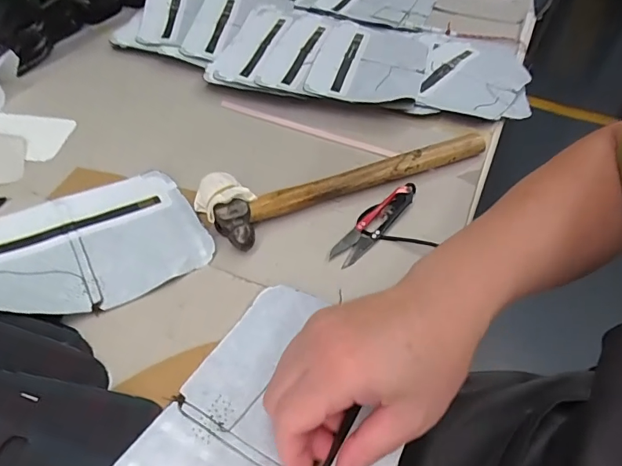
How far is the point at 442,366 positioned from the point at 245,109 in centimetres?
37.2

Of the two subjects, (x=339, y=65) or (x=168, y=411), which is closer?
(x=168, y=411)

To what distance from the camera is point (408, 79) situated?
1.837 feet

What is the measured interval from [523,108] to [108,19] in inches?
22.06

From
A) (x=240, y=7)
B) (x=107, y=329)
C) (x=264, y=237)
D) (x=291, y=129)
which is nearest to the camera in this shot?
(x=107, y=329)

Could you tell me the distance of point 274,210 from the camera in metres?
0.380

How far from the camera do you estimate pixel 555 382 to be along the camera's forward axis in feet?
1.410

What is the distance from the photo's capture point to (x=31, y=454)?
0.755 feet

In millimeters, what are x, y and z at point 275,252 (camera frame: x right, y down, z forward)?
(-28, 16, 362)

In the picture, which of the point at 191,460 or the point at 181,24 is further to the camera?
the point at 181,24

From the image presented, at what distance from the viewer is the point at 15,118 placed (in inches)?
18.31

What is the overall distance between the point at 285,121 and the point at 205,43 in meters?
0.164

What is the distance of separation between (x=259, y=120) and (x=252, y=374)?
0.987 feet

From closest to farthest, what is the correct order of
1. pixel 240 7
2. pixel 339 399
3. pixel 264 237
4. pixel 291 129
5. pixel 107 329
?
pixel 339 399, pixel 107 329, pixel 264 237, pixel 291 129, pixel 240 7

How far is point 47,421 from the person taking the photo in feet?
0.799

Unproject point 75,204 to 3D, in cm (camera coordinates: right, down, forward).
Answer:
(-19.9, -2.4, 38.6)

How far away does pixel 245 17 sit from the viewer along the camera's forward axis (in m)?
0.614

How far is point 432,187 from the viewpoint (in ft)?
1.427

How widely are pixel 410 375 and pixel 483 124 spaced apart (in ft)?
1.244

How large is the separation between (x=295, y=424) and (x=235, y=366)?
83 millimetres

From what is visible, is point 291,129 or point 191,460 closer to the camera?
point 191,460

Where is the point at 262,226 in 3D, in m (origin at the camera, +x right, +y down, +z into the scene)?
(-0.041, -0.006, 0.378)

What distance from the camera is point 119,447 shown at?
24.7cm
